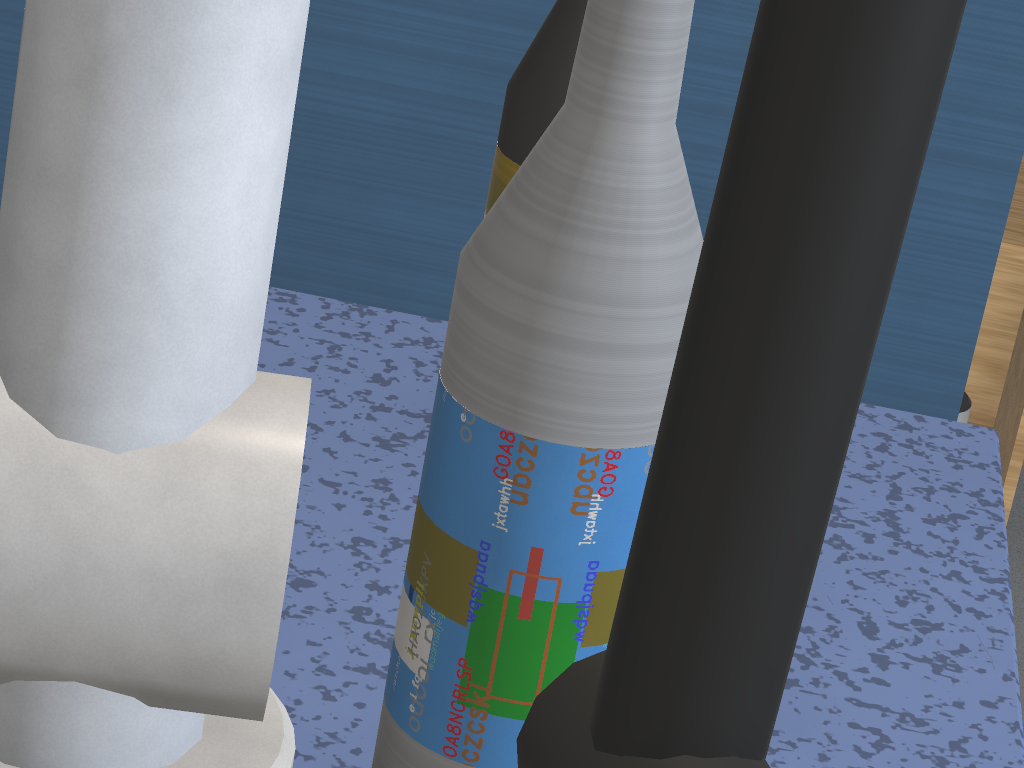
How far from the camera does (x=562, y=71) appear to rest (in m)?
1.178

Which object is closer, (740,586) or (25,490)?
(740,586)

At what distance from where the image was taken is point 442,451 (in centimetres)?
91.8

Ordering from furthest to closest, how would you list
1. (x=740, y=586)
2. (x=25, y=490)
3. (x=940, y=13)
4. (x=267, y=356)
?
(x=267, y=356) > (x=25, y=490) > (x=740, y=586) > (x=940, y=13)

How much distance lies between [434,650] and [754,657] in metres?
0.162

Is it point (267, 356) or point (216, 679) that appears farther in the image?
point (267, 356)

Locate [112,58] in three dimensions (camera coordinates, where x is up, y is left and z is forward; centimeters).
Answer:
(8.7, 10.7, 84.4)

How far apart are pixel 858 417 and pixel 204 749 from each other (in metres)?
0.463

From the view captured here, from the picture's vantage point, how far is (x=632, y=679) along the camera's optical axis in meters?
0.805

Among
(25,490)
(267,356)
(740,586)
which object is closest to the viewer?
(740,586)

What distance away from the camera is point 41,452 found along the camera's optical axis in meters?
0.868

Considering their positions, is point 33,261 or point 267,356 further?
point 267,356

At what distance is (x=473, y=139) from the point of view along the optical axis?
155.7 cm

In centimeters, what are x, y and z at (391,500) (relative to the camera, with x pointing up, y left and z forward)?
(-4.4, 4.5, 117.9)

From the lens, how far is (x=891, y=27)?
28.58 inches

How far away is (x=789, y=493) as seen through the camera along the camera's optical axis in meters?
0.776

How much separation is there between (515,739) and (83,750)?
0.127 metres

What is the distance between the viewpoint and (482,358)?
896 millimetres

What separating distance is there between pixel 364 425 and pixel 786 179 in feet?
1.668

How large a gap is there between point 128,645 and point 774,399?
0.216m

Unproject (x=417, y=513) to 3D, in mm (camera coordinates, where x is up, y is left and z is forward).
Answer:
(-39, 28, 939)

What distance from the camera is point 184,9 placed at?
840 mm
